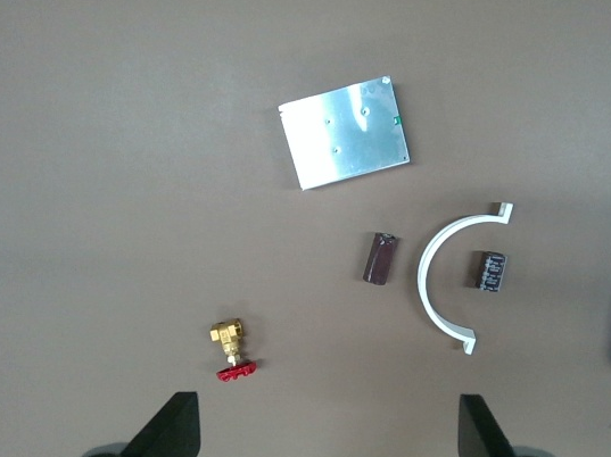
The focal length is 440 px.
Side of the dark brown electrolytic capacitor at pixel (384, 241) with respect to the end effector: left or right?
Right.

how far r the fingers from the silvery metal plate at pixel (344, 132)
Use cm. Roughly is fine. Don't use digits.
Thirty-nine centimetres.

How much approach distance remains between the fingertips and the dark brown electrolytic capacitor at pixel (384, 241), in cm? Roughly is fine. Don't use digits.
Thirty-eight centimetres.

